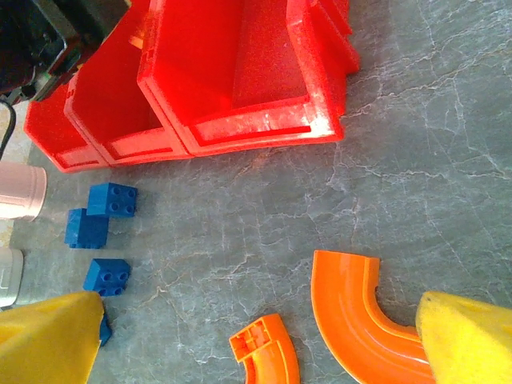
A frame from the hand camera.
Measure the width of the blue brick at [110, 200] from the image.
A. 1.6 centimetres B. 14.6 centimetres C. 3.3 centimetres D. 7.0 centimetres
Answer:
C
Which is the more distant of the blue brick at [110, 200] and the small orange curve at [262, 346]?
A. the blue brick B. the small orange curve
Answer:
A
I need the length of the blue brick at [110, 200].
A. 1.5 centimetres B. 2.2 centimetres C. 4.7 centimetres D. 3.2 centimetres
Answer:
C
